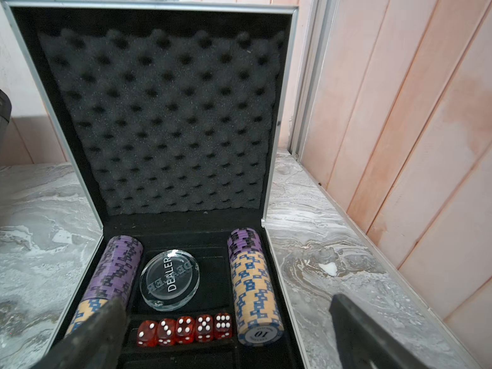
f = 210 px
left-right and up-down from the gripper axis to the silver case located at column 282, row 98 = right: 4.7 centimetres, up: 6.9 centimetres
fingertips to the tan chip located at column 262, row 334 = 11.0 centimetres
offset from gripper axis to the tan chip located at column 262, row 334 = right: 2.6 centimetres, down: 9.6 centimetres
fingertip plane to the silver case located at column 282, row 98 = 15.3 centimetres
